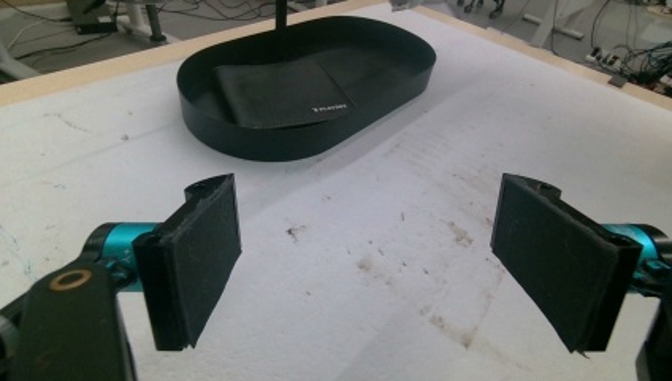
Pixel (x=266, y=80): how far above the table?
Around 0.7 in
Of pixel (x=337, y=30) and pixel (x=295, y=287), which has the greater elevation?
Pixel (x=337, y=30)
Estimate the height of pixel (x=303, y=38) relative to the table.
Around 0.9 in
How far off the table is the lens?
Around 6.8 in
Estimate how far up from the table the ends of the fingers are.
Around 3.6 in
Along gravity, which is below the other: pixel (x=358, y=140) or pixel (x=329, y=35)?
Pixel (x=358, y=140)
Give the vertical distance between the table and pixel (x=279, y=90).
Around 0.7 in
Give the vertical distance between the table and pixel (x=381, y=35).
Around 1.1 in
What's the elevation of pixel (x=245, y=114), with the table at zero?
Around 0.7 in
